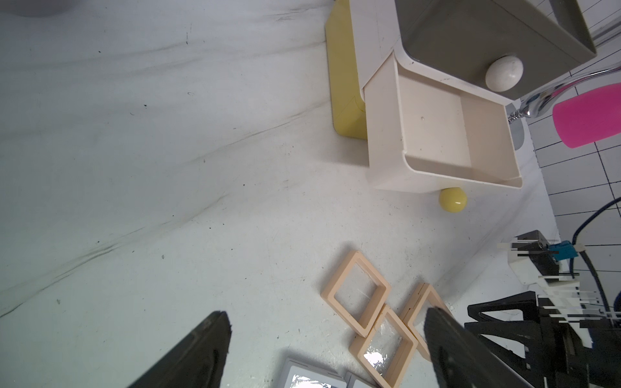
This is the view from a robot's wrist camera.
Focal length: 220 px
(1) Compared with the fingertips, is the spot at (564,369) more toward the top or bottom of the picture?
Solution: bottom
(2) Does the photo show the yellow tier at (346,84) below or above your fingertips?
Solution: above
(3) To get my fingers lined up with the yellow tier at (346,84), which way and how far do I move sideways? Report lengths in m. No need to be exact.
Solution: 0.04 m to the right
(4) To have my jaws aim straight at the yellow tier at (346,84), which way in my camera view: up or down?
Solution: up
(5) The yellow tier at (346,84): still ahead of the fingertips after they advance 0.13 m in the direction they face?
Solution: yep
